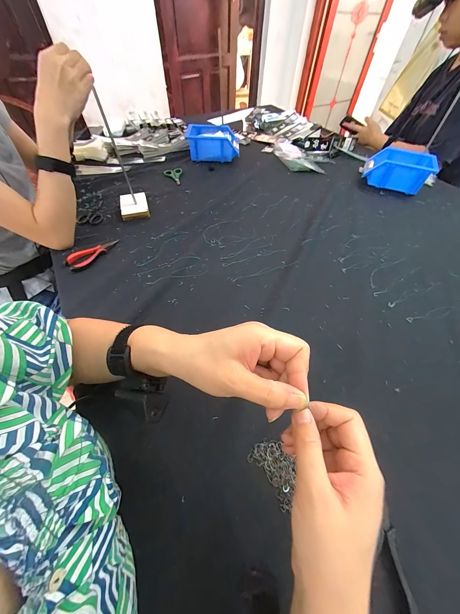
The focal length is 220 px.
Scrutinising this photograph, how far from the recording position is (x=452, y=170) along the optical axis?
86.2 cm

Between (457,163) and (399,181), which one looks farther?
(457,163)

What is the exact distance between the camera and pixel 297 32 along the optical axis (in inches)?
64.77

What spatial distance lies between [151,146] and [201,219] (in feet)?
1.492

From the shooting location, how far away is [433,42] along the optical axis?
1121 millimetres

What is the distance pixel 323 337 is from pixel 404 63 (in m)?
1.853

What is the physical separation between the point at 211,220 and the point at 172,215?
107 millimetres

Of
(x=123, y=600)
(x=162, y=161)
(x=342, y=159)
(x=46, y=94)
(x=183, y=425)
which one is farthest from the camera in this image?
(x=342, y=159)

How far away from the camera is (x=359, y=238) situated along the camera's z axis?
570 mm

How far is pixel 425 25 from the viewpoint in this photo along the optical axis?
3.693 feet

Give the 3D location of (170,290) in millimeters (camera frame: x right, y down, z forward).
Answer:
(-120, -34, 454)

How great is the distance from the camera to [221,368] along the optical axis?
0.180 m

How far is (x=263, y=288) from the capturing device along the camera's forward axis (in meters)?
0.468

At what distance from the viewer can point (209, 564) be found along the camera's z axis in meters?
0.248

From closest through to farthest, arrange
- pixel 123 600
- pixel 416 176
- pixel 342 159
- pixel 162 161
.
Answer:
pixel 123 600 → pixel 416 176 → pixel 162 161 → pixel 342 159

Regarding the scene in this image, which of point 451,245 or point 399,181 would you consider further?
point 399,181

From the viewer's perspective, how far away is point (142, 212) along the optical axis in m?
0.599

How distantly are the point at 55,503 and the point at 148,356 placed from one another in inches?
4.67

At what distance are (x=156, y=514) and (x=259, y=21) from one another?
2.805 metres

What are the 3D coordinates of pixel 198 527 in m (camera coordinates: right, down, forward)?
(-0.039, 0.266, 0.271)

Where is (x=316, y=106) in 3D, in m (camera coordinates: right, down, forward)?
(0.809, -1.865, 2.083)

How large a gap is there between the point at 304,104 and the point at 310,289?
96.38 inches

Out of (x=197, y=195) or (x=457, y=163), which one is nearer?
(x=197, y=195)
